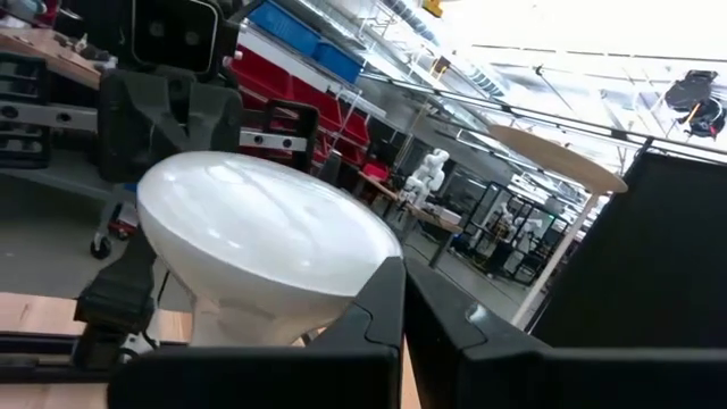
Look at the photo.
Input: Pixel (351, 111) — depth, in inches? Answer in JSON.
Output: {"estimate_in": 150.1}
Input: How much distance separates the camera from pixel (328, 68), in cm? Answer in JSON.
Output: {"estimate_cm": 328.1}
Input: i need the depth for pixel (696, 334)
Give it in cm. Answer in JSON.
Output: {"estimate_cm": 93.7}
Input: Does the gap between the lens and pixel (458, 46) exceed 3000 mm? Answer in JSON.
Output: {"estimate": true}
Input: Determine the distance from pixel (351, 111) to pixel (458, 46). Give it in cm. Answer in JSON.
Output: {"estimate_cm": 175.7}
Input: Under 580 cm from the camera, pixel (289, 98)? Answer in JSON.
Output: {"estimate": true}
